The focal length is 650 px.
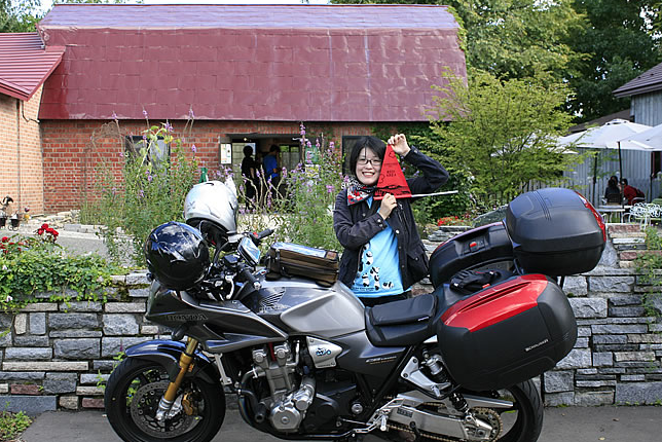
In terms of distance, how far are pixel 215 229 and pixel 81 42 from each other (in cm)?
1385

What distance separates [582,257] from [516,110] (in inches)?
163

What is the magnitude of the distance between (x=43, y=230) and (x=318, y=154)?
269cm

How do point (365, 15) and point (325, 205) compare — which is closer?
point (325, 205)

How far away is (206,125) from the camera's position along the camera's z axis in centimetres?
1518

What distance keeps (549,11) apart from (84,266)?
25.7 m

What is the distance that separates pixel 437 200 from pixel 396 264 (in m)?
9.34

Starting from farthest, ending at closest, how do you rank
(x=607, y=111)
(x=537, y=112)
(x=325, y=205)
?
(x=607, y=111)
(x=537, y=112)
(x=325, y=205)

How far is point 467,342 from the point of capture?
292 centimetres

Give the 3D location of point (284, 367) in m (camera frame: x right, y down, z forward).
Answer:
(-0.23, 0.73, 3.27)

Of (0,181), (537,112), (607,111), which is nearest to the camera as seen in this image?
(537,112)

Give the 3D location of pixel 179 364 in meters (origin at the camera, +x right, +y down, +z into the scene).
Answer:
(-0.81, 0.76, 3.48)

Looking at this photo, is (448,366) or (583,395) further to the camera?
(583,395)

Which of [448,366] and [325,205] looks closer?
[448,366]

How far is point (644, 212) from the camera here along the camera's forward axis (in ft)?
39.9

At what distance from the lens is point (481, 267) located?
136 inches

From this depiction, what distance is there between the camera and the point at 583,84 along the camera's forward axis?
29423mm

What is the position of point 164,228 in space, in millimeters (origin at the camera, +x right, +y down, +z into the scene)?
(-813, 38, 3201)

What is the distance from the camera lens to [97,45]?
15.4 meters

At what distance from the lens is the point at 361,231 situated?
144 inches

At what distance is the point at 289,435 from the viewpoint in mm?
3318

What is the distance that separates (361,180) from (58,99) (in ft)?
43.1

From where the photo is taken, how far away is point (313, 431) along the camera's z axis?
3.31m
